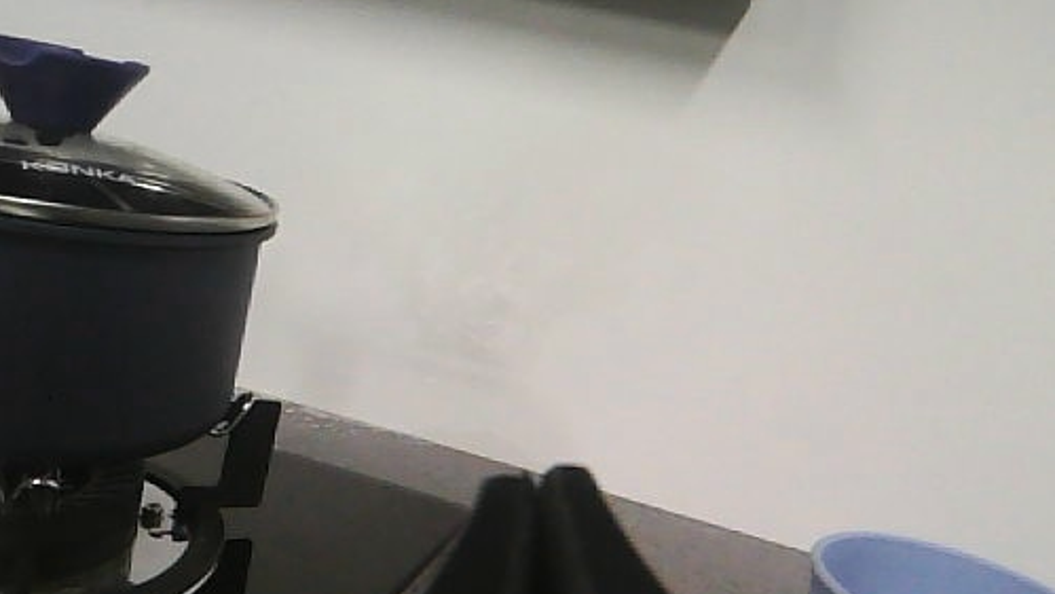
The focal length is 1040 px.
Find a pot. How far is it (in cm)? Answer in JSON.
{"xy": [58, 275], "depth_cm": 32.5}
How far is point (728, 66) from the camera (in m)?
0.589
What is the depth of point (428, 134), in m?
0.623
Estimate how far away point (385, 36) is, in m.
0.625
